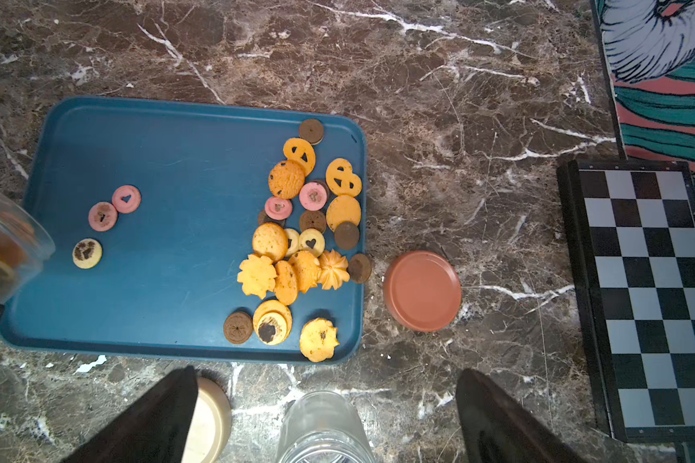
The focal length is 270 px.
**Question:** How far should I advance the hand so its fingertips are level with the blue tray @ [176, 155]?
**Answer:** 10.4 in.

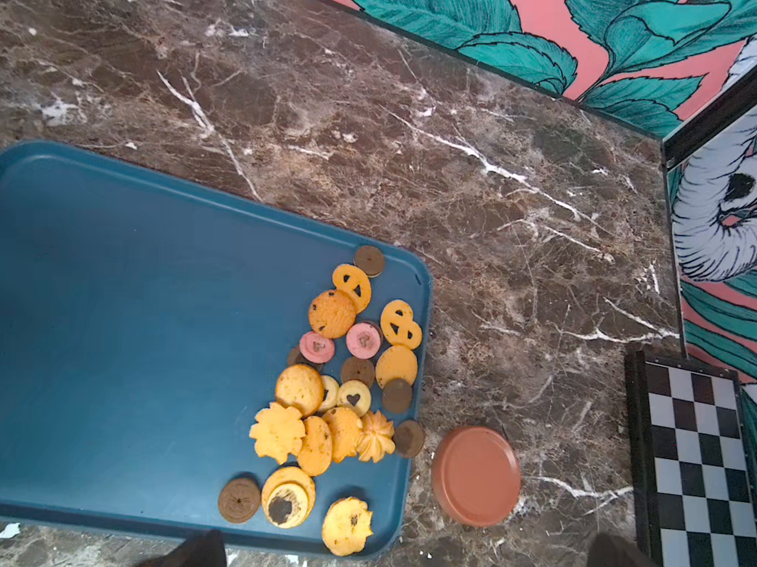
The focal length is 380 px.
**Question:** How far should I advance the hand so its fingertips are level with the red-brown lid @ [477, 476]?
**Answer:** 7.5 in.

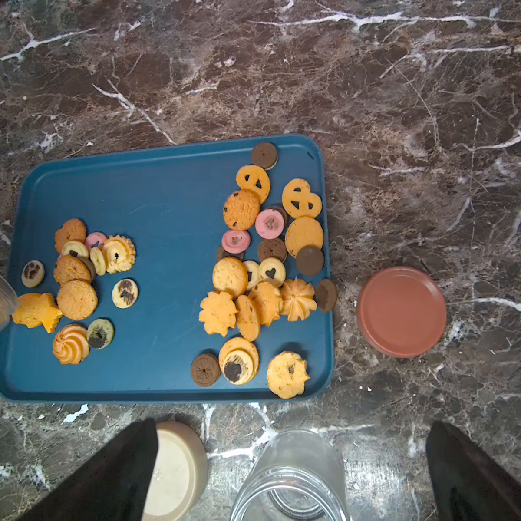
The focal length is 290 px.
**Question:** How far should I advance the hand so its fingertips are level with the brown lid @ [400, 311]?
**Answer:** 6.7 in.

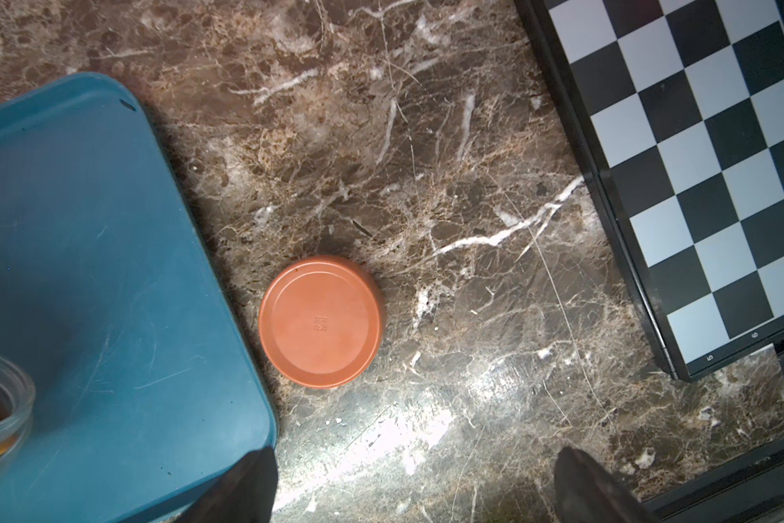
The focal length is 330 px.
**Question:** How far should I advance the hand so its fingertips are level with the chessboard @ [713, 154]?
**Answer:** 6.2 in.

